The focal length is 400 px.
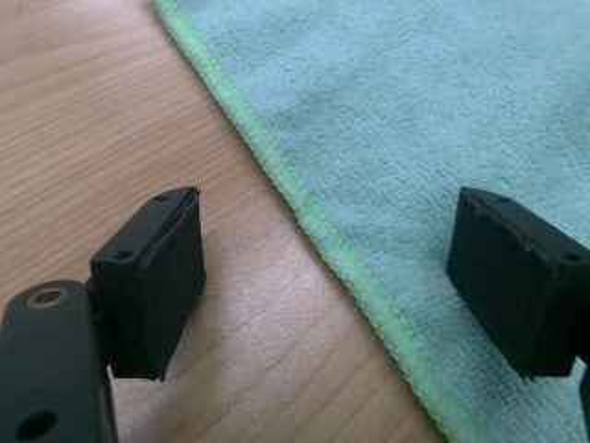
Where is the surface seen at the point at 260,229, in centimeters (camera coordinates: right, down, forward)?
(-0.9, 0.2, 11.2)

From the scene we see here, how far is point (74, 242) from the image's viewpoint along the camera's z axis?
0.110 meters

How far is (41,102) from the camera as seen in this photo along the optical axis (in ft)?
0.432

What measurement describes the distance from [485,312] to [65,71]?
0.148 meters

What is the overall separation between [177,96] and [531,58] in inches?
4.66

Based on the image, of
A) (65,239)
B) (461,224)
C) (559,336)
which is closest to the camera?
(559,336)

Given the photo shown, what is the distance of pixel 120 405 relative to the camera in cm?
9.2

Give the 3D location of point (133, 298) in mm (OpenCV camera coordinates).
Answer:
(-27, 13, 67)

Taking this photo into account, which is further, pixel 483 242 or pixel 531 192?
pixel 531 192

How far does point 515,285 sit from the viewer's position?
0.237 feet

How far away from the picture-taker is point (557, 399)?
8.1 centimetres

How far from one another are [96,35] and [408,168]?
122mm

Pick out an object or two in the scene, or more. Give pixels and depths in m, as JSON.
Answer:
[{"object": "cloth", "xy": [485, 102], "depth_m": 0.119}]

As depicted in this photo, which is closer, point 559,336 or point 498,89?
point 559,336

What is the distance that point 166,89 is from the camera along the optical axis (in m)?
0.134

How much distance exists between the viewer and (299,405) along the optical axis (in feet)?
0.302

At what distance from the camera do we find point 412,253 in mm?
96
